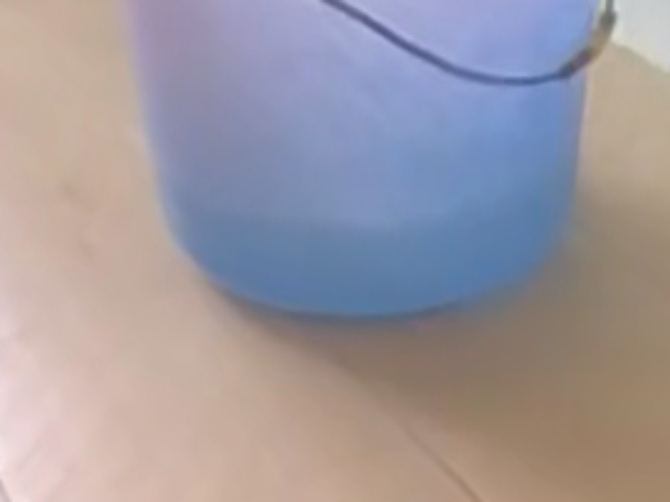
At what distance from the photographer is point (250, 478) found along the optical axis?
76.8cm

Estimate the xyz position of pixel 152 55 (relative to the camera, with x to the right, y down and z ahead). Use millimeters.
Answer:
(-102, -109, 852)

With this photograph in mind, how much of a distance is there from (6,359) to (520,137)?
32.5cm

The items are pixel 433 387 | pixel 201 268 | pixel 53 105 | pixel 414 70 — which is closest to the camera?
pixel 414 70

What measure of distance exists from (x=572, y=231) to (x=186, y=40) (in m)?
0.274

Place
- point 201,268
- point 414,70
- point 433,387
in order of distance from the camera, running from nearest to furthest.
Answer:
point 414,70 → point 433,387 → point 201,268

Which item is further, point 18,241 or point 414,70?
point 18,241

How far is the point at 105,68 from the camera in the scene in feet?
4.270

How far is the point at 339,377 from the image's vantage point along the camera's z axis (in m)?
0.849

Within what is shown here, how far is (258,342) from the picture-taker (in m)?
0.888

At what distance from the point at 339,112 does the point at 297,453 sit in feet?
0.583

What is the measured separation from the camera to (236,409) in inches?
32.43

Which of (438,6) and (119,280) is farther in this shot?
(119,280)

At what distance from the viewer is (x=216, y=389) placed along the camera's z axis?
0.840 meters

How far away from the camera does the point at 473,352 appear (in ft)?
2.784

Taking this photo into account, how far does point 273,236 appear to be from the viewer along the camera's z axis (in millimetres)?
894

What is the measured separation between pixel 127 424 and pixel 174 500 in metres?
0.068

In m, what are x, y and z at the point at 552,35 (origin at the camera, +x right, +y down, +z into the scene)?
(0.123, -0.122, 0.858)

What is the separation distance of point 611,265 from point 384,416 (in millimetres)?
185

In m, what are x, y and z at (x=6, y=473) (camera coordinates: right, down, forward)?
(-0.175, 0.118, 0.814)

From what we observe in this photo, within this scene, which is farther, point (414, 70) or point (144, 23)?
point (144, 23)

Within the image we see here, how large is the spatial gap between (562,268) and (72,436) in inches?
11.91

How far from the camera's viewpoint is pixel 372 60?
745mm
